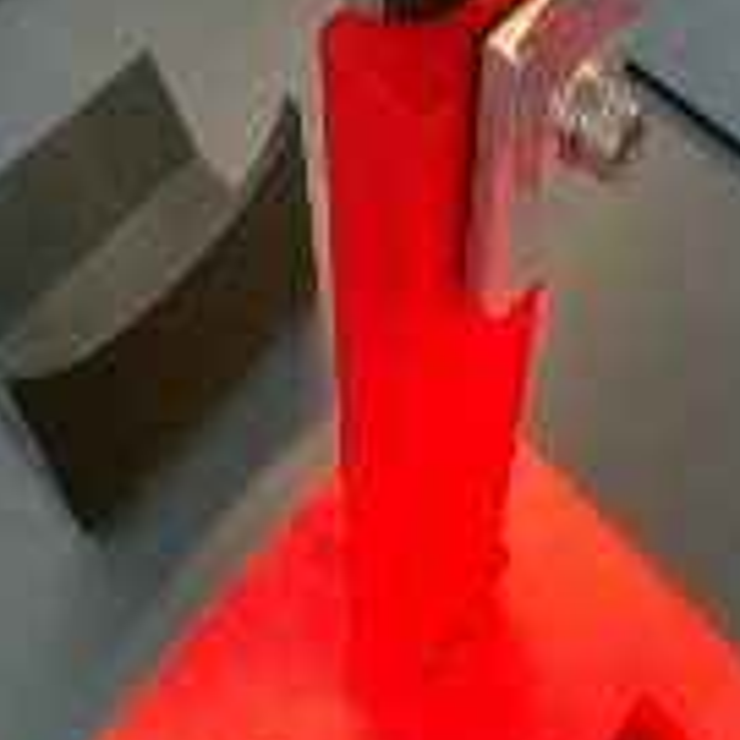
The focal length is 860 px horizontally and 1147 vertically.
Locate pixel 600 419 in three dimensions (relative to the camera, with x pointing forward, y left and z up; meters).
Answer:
(0.326, -0.089, -0.014)

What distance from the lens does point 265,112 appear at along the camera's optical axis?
0.405m

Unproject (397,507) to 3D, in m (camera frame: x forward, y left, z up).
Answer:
(0.185, -0.006, -0.022)

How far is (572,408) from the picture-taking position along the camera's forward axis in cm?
32.9

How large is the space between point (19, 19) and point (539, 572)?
345 millimetres

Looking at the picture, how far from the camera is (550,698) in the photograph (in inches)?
9.13

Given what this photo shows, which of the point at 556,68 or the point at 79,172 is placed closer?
the point at 556,68

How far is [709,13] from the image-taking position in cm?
38.4

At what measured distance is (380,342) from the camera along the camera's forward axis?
6.14 inches

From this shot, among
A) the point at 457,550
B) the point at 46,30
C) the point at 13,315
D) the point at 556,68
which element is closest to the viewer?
the point at 556,68

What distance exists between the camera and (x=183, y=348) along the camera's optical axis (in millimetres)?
310

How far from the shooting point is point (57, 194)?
0.352 meters

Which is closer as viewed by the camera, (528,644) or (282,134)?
(528,644)

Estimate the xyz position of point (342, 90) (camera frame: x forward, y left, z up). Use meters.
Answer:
(0.128, 0.004, 0.031)

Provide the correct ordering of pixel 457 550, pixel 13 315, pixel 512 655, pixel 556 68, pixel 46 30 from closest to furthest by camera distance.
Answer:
pixel 556 68, pixel 457 550, pixel 512 655, pixel 13 315, pixel 46 30

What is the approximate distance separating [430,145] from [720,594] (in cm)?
22.3

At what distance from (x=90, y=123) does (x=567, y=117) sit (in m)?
0.285

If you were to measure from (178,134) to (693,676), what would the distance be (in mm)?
265

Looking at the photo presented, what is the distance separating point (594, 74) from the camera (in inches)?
4.36

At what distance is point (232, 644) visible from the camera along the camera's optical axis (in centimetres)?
24.3

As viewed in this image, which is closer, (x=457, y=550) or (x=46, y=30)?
(x=457, y=550)

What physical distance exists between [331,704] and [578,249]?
0.639ft
